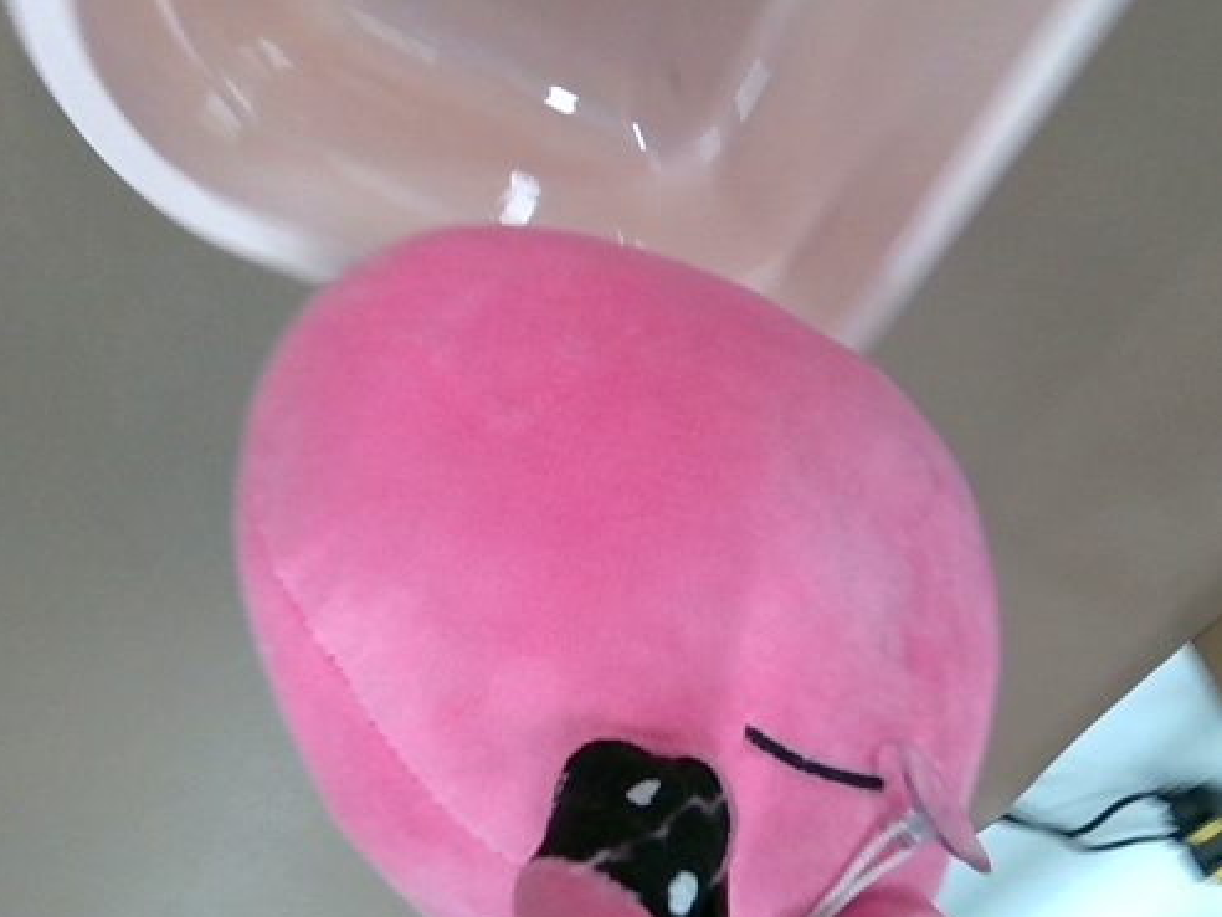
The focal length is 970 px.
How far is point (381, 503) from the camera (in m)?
0.202
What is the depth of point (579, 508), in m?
0.204
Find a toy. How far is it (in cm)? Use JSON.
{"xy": [597, 545], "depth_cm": 20.2}
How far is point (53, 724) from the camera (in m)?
0.563
